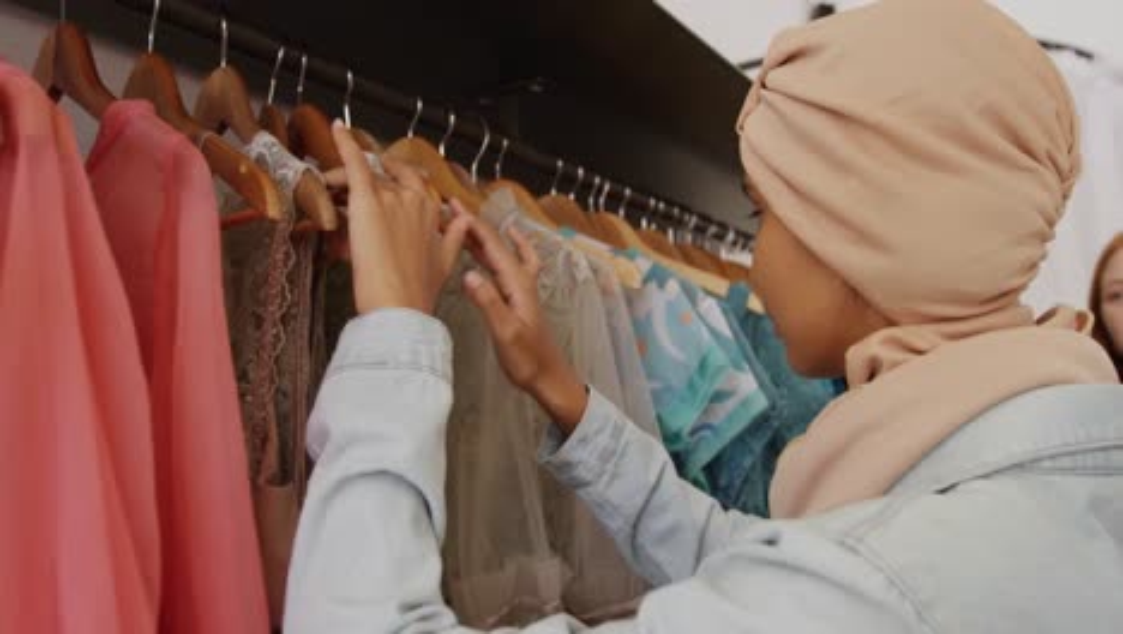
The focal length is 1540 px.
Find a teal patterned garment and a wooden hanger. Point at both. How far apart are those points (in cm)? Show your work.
Teal patterned garment: at (773, 423), depth ≈ 202.2 cm
Wooden hanger: at (245, 126), depth ≈ 160.0 cm
Offset in the image plane ≈ 69.6 cm
Depth offset = 202.2 - 160.0 = 42.2 cm
Straight-line distance = sqrt(offset in the image plane^2 + depth offset^2) = sqrt(69.6^2 + 42.2^2) = 81.4 cm
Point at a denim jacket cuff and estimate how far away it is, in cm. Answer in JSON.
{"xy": [394, 344], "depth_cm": 135.6}
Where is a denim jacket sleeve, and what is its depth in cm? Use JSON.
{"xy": [639, 495], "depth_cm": 168.0}
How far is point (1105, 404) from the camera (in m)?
1.301
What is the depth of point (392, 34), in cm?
209.0
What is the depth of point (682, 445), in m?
1.910
